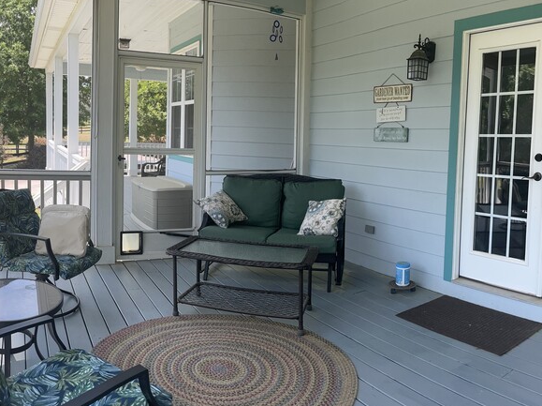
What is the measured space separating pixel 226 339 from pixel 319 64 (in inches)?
139

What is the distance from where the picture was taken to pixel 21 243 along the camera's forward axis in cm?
379

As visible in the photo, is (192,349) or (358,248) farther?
(358,248)

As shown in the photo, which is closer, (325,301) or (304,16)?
(325,301)

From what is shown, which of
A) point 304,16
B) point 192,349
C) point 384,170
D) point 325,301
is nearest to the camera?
point 192,349

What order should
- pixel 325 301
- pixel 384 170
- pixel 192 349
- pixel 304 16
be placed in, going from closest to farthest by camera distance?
1. pixel 192 349
2. pixel 325 301
3. pixel 384 170
4. pixel 304 16

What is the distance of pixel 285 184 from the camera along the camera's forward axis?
5177 mm

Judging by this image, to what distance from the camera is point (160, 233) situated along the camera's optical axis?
17.6 ft

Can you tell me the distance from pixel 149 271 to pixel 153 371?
2148 mm

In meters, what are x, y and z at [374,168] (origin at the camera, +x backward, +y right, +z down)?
(-5.07, 1.00, -0.33)

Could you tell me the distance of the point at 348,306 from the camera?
13.4 ft

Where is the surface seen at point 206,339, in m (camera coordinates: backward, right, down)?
(-3.31, -0.41, 0.88)

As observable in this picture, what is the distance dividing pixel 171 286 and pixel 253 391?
1948 millimetres

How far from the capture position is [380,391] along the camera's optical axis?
2739mm

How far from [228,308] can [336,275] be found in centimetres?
124

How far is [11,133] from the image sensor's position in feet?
15.6

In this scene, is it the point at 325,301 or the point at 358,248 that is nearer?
the point at 325,301

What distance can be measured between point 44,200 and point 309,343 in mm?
3197

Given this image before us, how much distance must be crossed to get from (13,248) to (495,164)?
12.1 feet

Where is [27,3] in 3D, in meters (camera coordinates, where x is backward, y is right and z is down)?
(-4.65, -2.22, -1.82)

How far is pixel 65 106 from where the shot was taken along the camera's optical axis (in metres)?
4.94

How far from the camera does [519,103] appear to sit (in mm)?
3959

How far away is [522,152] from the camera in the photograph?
395cm
